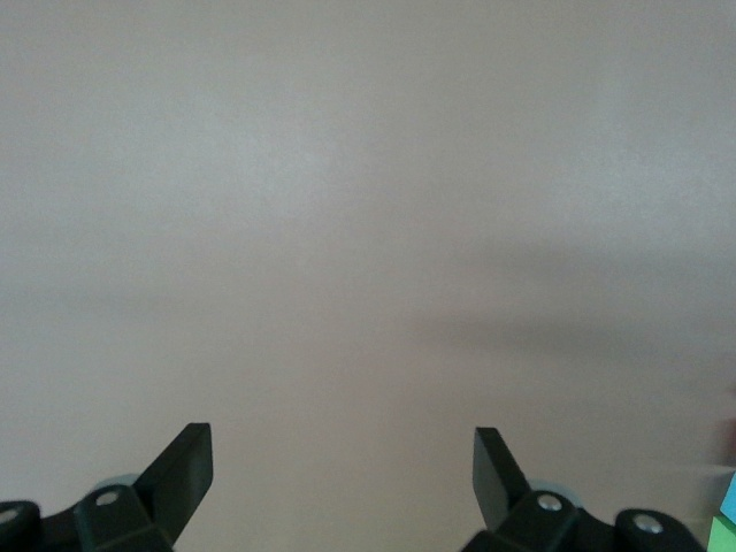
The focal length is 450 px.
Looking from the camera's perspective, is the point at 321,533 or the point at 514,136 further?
the point at 321,533

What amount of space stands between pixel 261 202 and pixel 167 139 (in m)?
0.137

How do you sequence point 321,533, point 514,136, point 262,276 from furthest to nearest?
point 321,533 → point 262,276 → point 514,136

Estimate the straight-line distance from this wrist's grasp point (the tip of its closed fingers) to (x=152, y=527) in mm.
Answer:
84

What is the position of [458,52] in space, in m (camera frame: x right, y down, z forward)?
(0.099, -0.260, 0.504)

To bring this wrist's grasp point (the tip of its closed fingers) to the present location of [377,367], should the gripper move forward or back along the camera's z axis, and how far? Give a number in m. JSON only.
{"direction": "forward", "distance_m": 0.412}

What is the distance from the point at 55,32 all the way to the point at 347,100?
1.166ft

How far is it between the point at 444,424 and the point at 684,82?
1.621 feet

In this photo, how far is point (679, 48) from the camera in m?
0.492

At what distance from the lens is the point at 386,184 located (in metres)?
0.534

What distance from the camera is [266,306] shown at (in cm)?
57.0

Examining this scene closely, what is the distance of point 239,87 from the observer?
0.523 m

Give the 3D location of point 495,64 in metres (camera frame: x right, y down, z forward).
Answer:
(0.141, -0.246, 0.504)

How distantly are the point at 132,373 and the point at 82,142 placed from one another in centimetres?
30.2

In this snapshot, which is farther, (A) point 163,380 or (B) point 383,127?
(A) point 163,380

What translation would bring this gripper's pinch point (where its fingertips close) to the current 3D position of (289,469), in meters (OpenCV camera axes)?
(-0.103, 0.197, 0.445)

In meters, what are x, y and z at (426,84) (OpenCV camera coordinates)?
(0.063, -0.226, 0.512)

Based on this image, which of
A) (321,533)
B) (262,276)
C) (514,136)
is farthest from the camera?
(321,533)

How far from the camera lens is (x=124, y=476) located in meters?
0.594

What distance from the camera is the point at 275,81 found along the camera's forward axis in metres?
0.520

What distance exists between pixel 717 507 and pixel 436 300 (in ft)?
1.522

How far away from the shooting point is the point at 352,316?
1.857ft

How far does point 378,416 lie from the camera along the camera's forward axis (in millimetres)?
588

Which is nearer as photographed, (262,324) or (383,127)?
(383,127)

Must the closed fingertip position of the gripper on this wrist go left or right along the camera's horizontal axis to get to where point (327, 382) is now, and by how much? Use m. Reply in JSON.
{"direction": "left", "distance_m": 0.048}

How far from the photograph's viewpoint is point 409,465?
59.8 centimetres

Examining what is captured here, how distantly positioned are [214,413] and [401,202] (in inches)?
14.76
